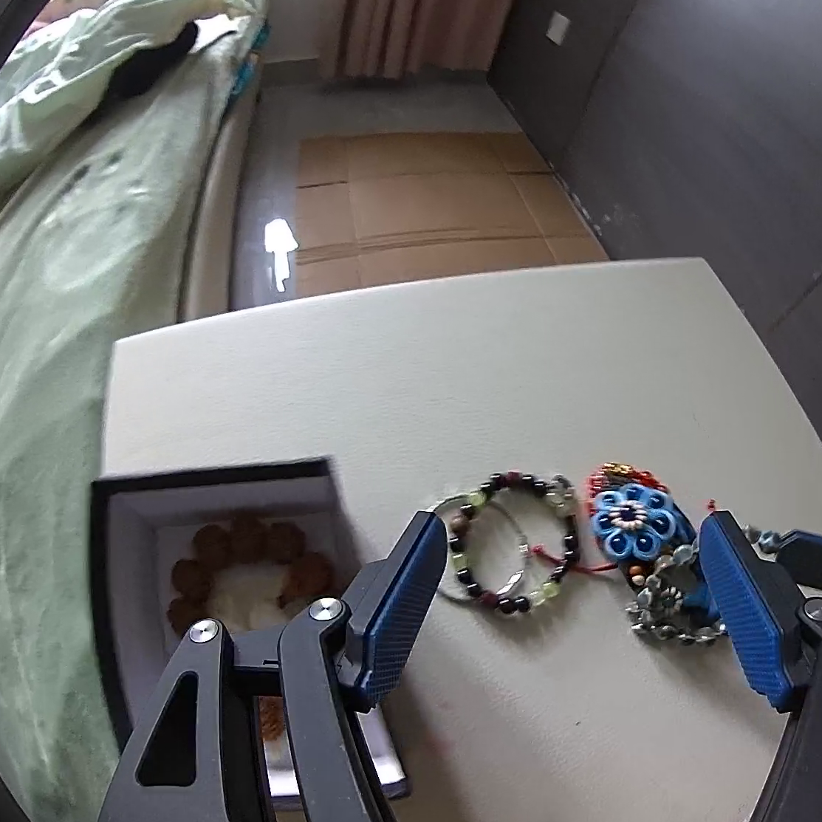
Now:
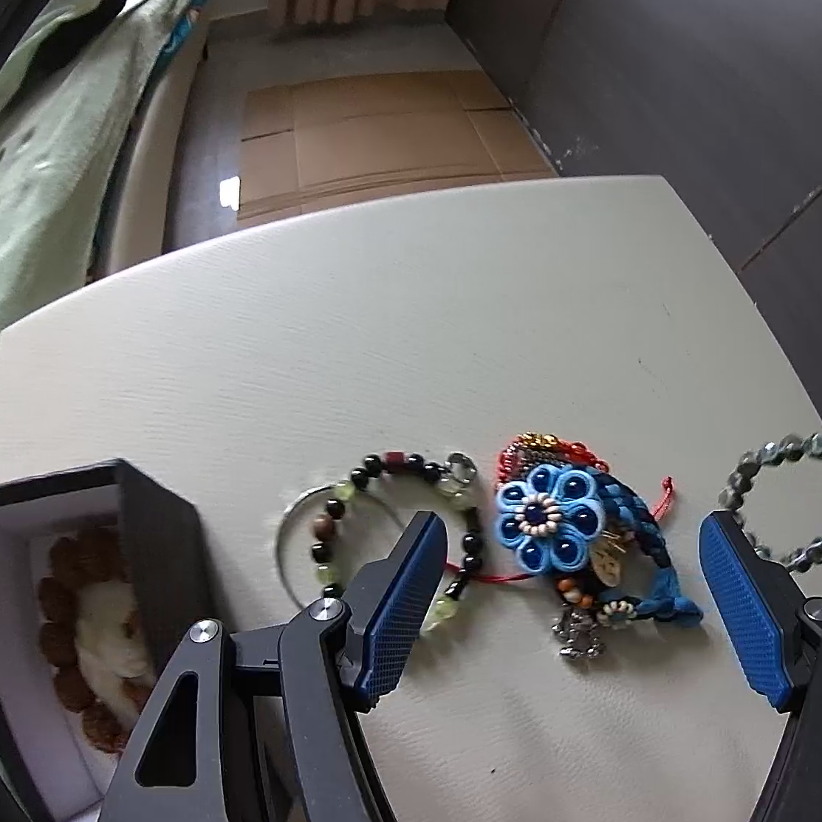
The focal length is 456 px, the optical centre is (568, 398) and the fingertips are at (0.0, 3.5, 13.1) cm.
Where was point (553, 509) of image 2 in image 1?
[641, 512]
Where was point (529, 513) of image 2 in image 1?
[621, 512]
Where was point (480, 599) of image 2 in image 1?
[575, 584]
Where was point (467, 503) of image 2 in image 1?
[567, 512]
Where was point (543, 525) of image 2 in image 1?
[632, 521]
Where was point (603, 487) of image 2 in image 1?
[671, 503]
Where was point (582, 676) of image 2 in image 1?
[650, 648]
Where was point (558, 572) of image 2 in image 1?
[635, 560]
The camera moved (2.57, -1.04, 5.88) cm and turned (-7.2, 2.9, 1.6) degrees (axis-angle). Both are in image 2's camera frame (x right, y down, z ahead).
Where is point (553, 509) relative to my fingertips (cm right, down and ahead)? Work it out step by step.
In image 1: (641, 512)
Lens distortion: small
Without the rotation = (641, 512) rotated by (7.2, -2.9, -1.6) degrees = (618, 450)
Disparity in x = 618 - 553 = 65 px
Pixels from centre = 618 - 568 = 50 px
Depth = (focal length × move right - pixels from centre × move ahead) / disparity = (456 × 2.57 - 50 × 5.88) / 65 = (1171.92 - 294) / 65 = 877.92 / 65 = 13.5 cm
Right of the camera = (x - centre x) × depth / focal length = (553 - 568) × 13.5 / 456 = -0.4 cm
Down from the camera = (y - centre y) × depth / focal length = (509 - 398) × 13.5 / 456 = 3.3 cm
Offset = (right, down, depth) - fingertips = (-0.4, 3.3, 13.5) - (0.0, 3.5, 13.1) = (-0.4, -0.2, 0.4) cm
If I closed now, would that point be between the fingertips? yes
